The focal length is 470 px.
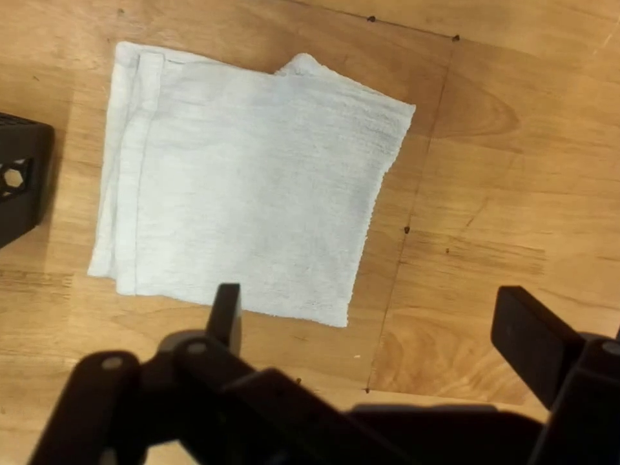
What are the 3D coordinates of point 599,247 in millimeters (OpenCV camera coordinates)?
(260, 14, 446)

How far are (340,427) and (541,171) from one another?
395mm

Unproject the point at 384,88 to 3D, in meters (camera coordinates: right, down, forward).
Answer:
(0.058, -0.112, 0.375)

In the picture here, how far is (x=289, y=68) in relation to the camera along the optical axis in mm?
341

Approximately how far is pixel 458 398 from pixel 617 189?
0.23m

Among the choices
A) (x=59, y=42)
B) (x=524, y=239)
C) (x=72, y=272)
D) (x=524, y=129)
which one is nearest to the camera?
(x=59, y=42)

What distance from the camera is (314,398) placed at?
3.55 inches

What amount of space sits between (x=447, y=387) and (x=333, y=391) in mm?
110

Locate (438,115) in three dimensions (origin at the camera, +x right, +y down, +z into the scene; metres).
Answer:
(0.102, -0.094, 0.389)

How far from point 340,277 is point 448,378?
6.08 inches

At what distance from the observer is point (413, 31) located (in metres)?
0.37

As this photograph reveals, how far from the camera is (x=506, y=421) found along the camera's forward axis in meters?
0.10

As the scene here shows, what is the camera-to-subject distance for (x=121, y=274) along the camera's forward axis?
37.1 cm

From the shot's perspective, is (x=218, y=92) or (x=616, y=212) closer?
(x=218, y=92)

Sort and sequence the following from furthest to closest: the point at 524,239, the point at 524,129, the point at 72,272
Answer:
the point at 524,239, the point at 524,129, the point at 72,272

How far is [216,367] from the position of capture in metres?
0.11

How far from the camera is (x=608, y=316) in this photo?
1.529ft

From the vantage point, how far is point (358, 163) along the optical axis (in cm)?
37.5

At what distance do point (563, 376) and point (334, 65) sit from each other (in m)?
0.29

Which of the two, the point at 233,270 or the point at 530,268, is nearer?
the point at 233,270

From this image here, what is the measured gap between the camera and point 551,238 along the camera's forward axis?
0.43 meters

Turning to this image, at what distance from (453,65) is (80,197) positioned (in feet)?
1.01

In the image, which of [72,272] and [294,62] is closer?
[294,62]
